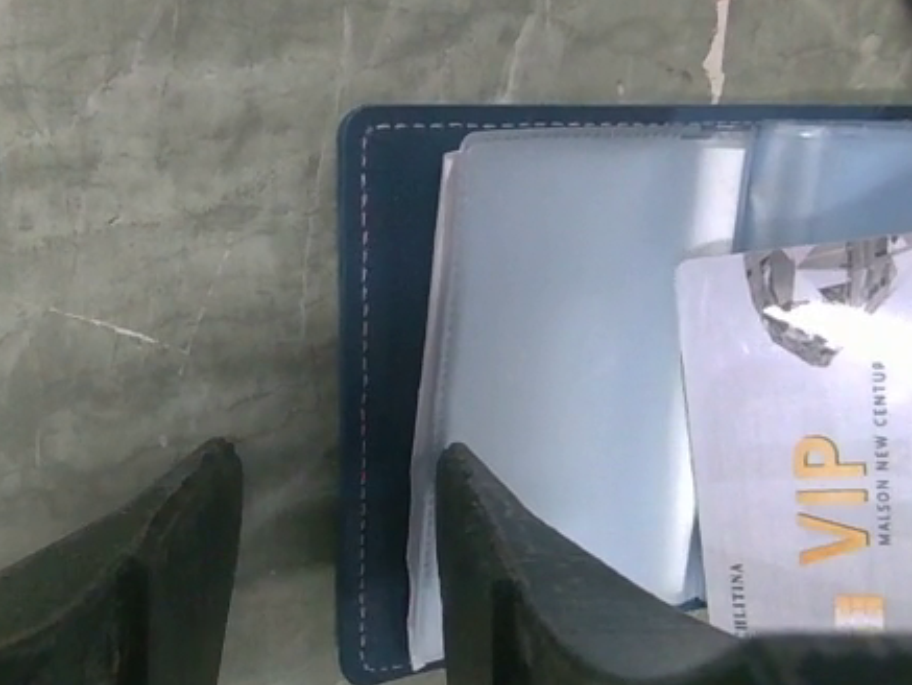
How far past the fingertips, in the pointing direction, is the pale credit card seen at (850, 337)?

25 millimetres

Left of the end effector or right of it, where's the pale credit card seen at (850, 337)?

right

